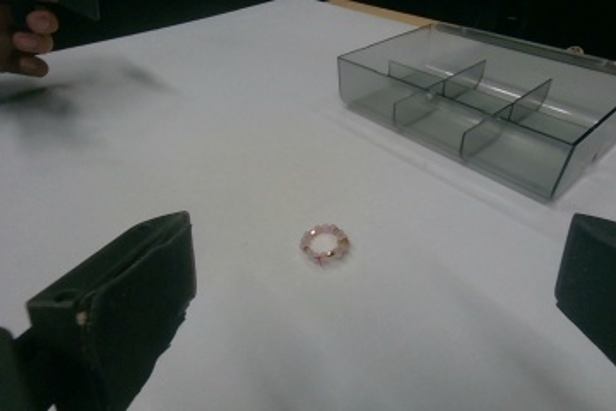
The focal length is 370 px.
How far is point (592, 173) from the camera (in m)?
0.243
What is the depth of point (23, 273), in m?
0.196
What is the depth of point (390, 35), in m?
0.466
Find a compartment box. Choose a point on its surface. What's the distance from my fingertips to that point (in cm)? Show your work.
Where the fingertips would meet: pixel (365, 227), depth: about 11.2 cm
Compartment box: pixel (519, 107), depth: about 27.2 cm
Forward = object depth - fingertip depth = 27.2 - 11.2 = 16.0 cm
Right of the fingertips: about 12.6 cm
Down from the fingertips: about -7.9 cm
Distance = sqrt(forward^2 + right^2 + down^2) = sqrt(16.0^2 + 12.6^2 + (-7.9)^2) = 21.8 cm
